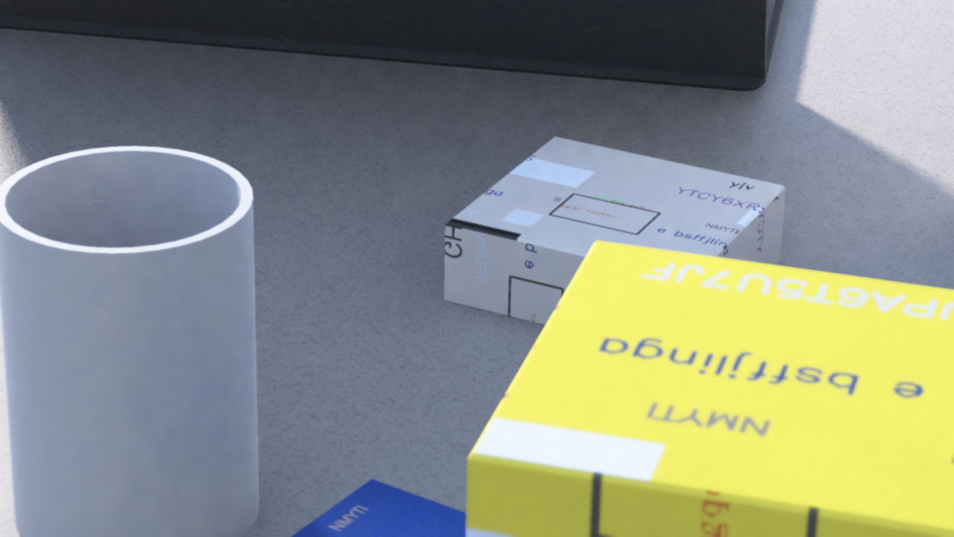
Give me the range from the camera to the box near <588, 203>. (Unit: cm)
86.7 centimetres.
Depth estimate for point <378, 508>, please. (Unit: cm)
72.3 centimetres.
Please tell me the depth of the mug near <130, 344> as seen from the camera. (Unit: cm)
68.5 centimetres.
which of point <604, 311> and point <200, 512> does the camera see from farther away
Point <200, 512>.
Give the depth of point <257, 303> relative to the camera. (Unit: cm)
86.1 centimetres.
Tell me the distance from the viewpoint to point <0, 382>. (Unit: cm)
81.0 centimetres.
